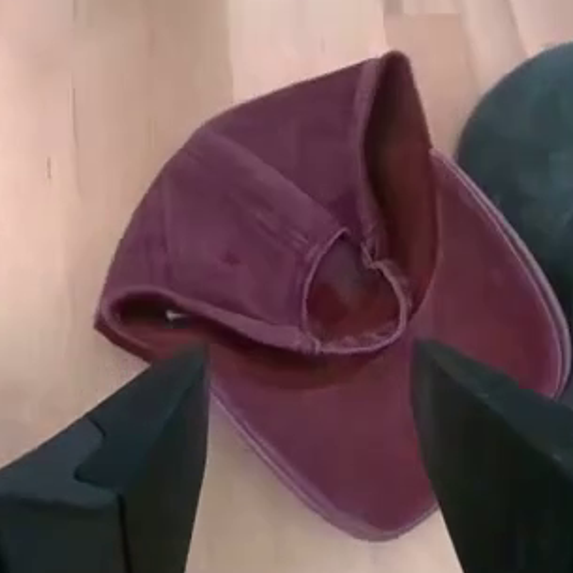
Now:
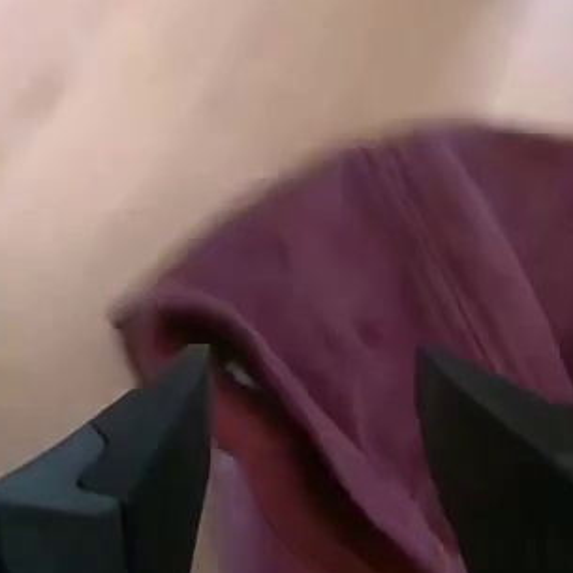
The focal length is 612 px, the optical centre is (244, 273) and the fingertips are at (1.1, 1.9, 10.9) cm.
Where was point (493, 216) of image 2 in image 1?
[258, 158]
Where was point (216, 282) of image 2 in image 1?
[137, 276]
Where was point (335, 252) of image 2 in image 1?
[191, 228]
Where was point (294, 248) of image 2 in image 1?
[167, 236]
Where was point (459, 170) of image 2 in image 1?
[227, 142]
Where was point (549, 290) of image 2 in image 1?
[308, 184]
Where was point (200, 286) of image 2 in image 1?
[128, 283]
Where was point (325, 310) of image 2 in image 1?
[202, 260]
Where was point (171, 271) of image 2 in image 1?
[109, 282]
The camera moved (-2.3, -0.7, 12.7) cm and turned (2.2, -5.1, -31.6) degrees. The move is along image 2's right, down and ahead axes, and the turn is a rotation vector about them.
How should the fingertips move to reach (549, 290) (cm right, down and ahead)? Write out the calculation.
In image 1: (308, 184)
Lens distortion: small
Without the rotation = (308, 184) rotated by (-2.2, 5.1, 31.6) degrees = (392, 267)
Disparity in x = 392 - 549 = -157 px
Pixels from centre = 392 - 244 = 148 px
Depth = (focal length × move right - pixels from centre × move ahead) / disparity = (612 × (-2.3) - 148 × 12.7) / (-157) = (-1407.6 - 1879.6) / (-157) = -3287.2 / (-157) = 20.9 cm
Right of the camera = (x - centre x) × depth / focal length = (549 - 244) × 20.9 / 612 = 10.4 cm
Down from the camera = (y - centre y) × depth / focal length = (290 - 273) × 20.9 / 612 = 0.6 cm
Offset = (right, down, depth) - fingertips = (10.4, 0.6, 20.9) - (1.1, 1.9, 10.9) = (9.3, -1.3, 10.0) cm
Between the fingers? no
